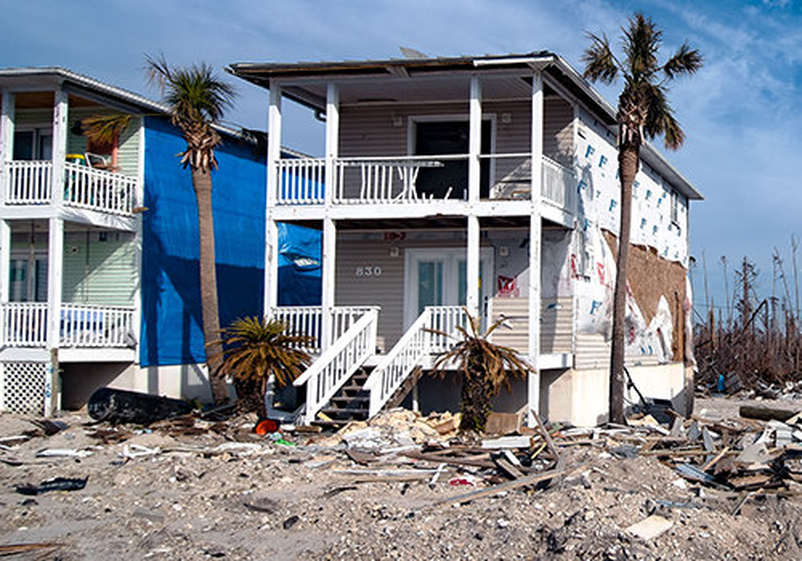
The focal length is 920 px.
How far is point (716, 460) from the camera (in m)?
12.234
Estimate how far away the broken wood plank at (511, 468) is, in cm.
1141.0
